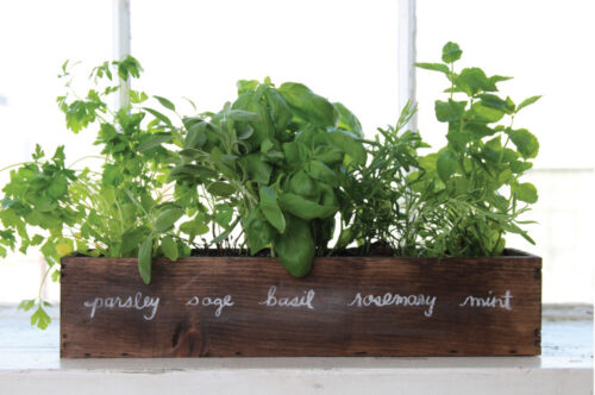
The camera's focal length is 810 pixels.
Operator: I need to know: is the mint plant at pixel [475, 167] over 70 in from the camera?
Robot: No.
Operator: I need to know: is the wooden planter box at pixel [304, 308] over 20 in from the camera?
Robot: Yes.
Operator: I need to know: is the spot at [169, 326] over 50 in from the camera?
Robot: No.
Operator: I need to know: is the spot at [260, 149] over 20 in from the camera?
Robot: Yes.
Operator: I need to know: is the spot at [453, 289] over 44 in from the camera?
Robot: No.
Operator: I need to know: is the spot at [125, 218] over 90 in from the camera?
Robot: No.
